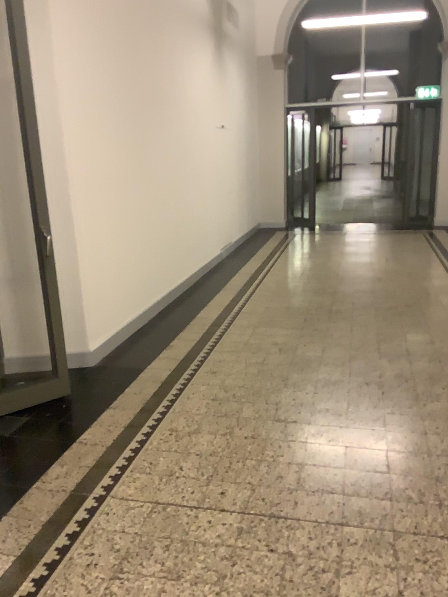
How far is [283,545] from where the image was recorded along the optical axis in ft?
6.87

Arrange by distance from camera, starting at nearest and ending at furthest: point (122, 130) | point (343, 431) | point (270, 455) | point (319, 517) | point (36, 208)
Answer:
point (319, 517), point (270, 455), point (343, 431), point (36, 208), point (122, 130)

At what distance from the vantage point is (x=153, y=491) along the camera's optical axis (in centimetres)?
246

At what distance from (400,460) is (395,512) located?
406mm

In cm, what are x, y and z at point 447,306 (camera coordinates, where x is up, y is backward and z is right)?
(-8, -489, 200)

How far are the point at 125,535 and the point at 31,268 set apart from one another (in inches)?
84.7

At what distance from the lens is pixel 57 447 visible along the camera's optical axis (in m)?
2.86

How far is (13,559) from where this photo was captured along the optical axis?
81.6 inches

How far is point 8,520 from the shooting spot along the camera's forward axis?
90.4 inches

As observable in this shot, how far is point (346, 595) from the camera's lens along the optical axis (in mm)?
1871

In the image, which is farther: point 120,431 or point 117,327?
point 117,327

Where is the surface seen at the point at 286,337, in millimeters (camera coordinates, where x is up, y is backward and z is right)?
(-314, -4328, 494)

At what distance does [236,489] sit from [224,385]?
44.4 inches

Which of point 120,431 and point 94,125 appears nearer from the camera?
point 120,431

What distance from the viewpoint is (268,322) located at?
469cm

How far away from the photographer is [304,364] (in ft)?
12.6

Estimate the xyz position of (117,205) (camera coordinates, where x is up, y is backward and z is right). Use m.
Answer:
(0.73, -4.29, -0.84)

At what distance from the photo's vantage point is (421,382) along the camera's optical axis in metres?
3.47

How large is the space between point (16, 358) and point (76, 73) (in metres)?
1.98

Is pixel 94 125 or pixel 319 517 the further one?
pixel 94 125

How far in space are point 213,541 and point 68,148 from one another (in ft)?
8.39

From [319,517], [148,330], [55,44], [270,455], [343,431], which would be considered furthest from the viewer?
[148,330]

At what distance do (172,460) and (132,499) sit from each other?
0.34 metres
